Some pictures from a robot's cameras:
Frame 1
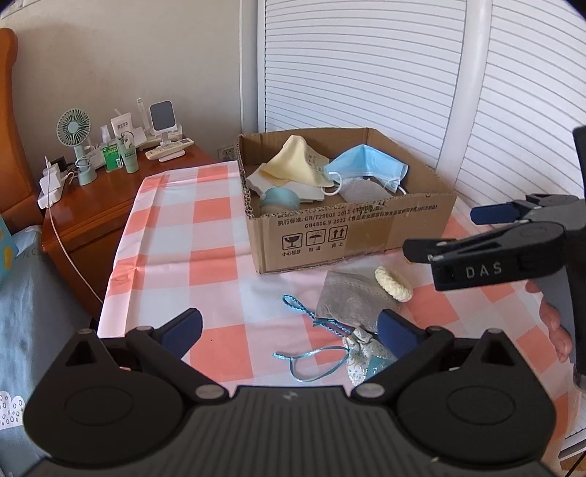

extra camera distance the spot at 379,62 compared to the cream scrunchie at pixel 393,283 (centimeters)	26.0
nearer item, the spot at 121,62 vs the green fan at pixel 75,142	green fan at pixel 75,142
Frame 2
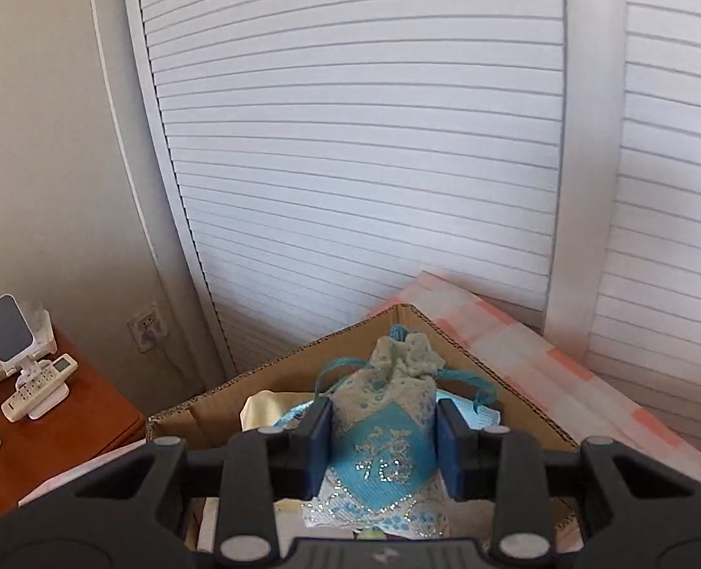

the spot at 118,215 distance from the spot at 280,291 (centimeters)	37.2
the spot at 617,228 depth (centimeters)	37.7
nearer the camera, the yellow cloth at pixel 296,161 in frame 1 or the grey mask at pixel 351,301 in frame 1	grey mask
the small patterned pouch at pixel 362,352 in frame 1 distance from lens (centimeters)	20.8
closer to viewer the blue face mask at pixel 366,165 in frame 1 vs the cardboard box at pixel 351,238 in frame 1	cardboard box
